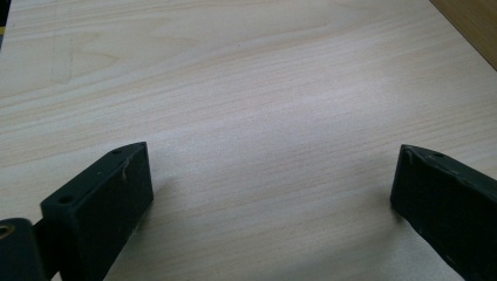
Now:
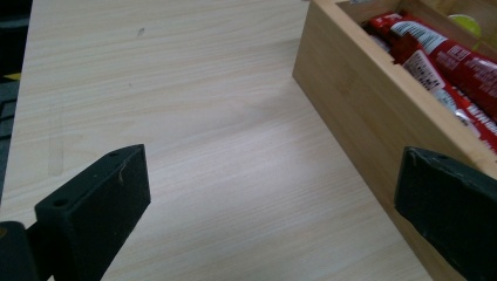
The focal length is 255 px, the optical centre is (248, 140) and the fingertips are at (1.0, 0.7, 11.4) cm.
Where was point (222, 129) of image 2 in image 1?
[298, 32]
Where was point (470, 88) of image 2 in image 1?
out of view
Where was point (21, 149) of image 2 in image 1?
[17, 47]
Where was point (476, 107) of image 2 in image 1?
out of view
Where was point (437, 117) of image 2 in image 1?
out of view
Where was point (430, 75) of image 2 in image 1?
out of view
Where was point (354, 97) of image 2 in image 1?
out of view
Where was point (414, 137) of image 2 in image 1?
out of view
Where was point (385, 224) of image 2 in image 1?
out of view
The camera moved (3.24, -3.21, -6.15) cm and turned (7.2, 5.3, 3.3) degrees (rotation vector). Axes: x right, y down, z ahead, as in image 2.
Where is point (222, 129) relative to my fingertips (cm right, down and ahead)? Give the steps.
Same point in image 1: (298, 32)
Lens distortion: small
Corrected for the turn = (298, 32) rotated by (-7.2, -5.3, -3.3) degrees = (267, 67)
Disparity in y = 67 - 129 = -62 px
Pixels from centre = 67 - 140 = -73 px
Depth = (focal length * move down - pixels from centre * move ahead) / disparity = (255 * (-3.21) - (-73) * (-6.15)) / (-62) = (-818.55 - 448.95) / (-62) = -1267.5 / (-62) = 20.4 cm
Right of the camera = (x - centre x) * depth / focal length = (222 - 248) * 20.4 / 255 = -2.1 cm
Down from the camera = (y - centre y) * depth / focal length = (129 - 140) * 20.4 / 255 = -0.9 cm
Offset = (right, down, depth) - fingertips = (-2.1, -0.9, 20.4) - (1.0, 0.7, 11.4) = (-3.1, -1.6, 9.0) cm
Would the fingertips close on that exact spot? no
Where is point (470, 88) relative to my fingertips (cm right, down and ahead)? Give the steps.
Same point in image 1: out of view, so can't triangulate
Depth by eye: about 13.8 cm
Right of the camera: about 12.2 cm
Down from the camera: about -2.9 cm
Offset = (right, down, depth) - fingertips = (12.2, -2.9, 13.8) - (1.0, 0.7, 11.4) = (11.2, -3.6, 2.4) cm
Would the fingertips close on that exact spot? no
